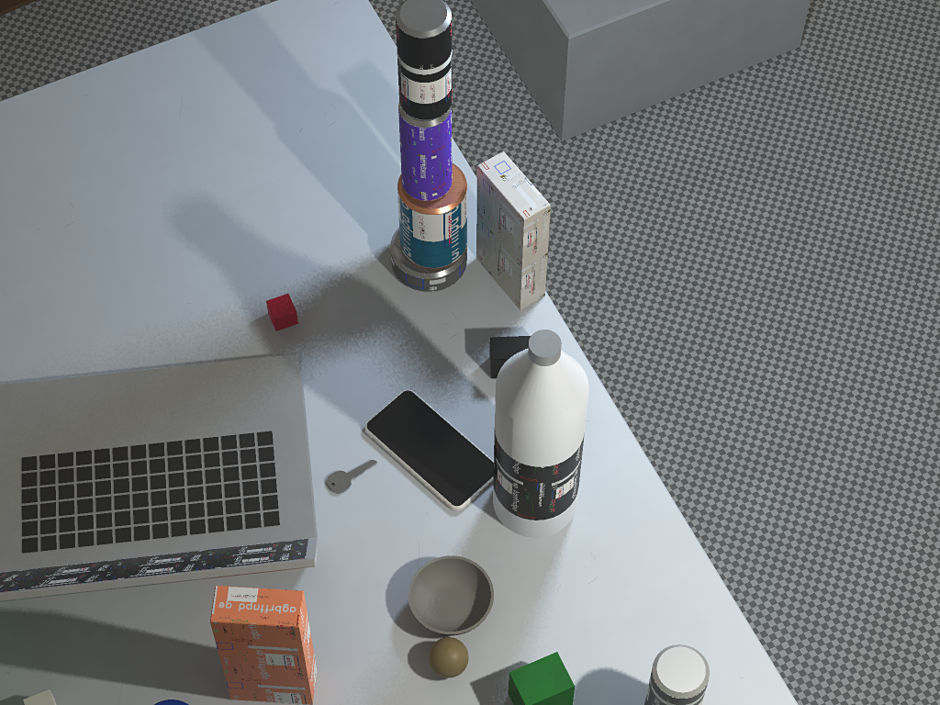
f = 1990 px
The camera is separated from the phone at (431, 450) by 2.1m.
The laptop at (154, 477) is at a depth of 2.1m.
Measured from the camera, pixel (17, 565) is 2.0m away.
